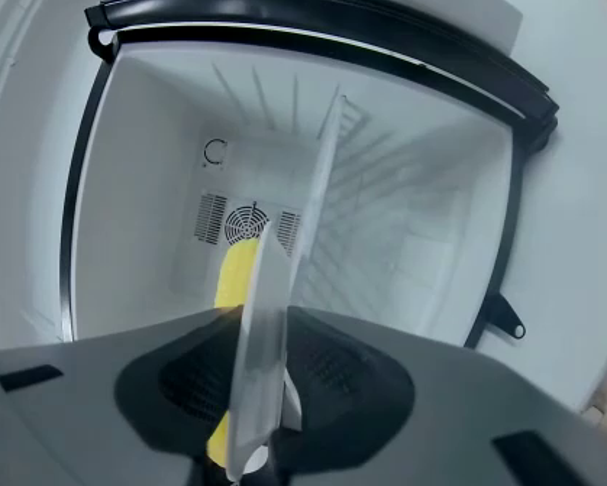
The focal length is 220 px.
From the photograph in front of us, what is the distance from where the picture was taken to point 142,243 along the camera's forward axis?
0.900 feet

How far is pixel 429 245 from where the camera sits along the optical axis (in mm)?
283

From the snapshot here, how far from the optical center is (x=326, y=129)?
0.888 feet

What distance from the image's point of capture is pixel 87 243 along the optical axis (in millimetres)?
172

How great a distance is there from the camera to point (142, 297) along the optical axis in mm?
303

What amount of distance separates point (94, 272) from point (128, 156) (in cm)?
14.5

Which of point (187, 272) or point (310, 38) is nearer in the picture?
point (310, 38)

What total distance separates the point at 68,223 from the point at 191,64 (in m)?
0.21

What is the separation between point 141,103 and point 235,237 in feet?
0.83

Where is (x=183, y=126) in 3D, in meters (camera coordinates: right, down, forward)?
(-0.183, -0.175, 0.271)

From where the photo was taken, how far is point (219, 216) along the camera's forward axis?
14.30 inches

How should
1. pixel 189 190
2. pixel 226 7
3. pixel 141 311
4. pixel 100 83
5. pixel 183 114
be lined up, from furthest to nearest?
pixel 189 190, pixel 141 311, pixel 183 114, pixel 100 83, pixel 226 7

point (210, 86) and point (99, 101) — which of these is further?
point (210, 86)

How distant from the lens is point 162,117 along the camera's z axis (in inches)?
8.73

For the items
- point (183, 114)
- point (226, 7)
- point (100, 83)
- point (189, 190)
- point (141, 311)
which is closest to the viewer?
point (226, 7)

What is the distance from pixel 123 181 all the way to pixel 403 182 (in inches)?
16.56

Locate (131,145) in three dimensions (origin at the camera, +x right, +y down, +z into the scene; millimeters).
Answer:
(-200, -108, 190)

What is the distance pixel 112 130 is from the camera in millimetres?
156

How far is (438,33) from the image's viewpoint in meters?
0.11

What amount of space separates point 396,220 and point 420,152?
12.9cm

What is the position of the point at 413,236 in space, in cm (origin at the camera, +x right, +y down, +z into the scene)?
(16.7, -0.6, 32.3)

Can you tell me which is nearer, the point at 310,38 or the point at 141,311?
the point at 310,38
